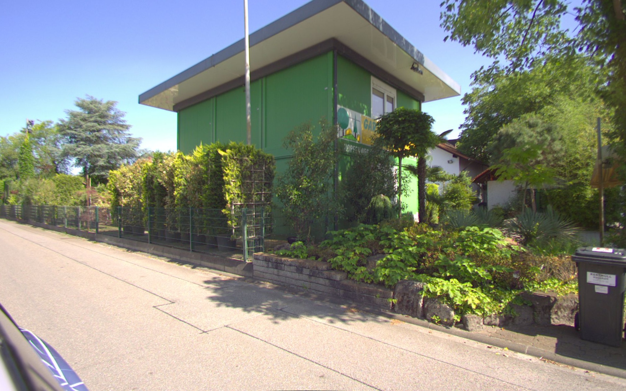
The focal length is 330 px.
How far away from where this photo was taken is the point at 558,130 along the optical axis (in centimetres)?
1634

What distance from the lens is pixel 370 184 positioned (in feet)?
28.6

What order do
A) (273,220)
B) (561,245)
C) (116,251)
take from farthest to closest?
(116,251), (273,220), (561,245)

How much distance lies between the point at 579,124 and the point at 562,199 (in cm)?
377

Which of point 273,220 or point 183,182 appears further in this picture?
point 183,182

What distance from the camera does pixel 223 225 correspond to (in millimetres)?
7921

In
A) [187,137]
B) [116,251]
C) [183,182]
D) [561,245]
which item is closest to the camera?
[561,245]

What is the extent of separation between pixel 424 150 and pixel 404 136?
26.9 inches

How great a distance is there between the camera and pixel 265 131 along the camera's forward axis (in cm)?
1084

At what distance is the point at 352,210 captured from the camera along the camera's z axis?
9.71 m

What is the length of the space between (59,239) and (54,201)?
5.52 meters

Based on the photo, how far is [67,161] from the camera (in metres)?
53.3

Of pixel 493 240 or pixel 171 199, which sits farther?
pixel 171 199

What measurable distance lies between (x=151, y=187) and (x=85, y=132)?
48106mm

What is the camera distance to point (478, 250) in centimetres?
493

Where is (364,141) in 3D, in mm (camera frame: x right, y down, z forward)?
(1771, -1613, 10206)

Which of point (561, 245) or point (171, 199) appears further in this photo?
point (171, 199)

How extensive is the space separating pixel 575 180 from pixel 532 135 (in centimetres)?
1109

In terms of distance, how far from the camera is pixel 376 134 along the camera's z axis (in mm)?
10822

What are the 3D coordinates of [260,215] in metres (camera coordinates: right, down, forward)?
(-1.10, 0.47, 7.51)

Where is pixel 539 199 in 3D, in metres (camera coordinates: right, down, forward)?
(13.36, 0.29, 18.75)

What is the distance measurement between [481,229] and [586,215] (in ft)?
46.1

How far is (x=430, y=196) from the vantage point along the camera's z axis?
34.3 ft
